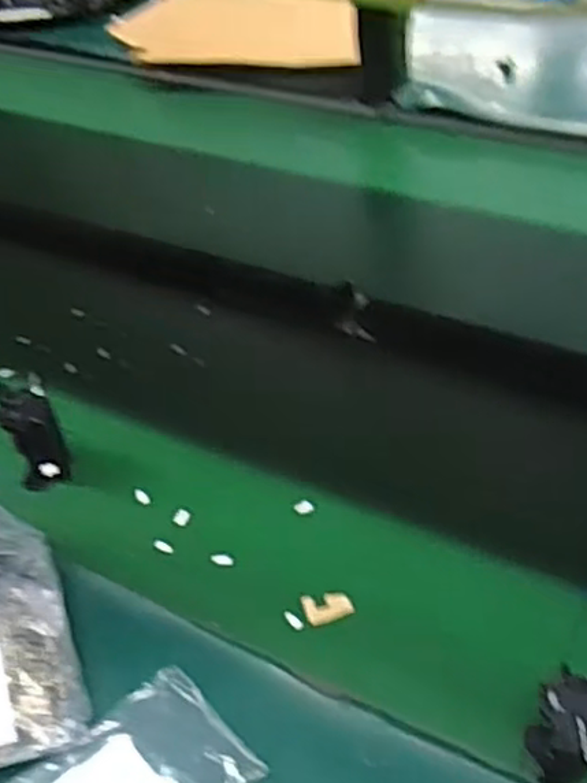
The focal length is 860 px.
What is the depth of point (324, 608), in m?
0.553
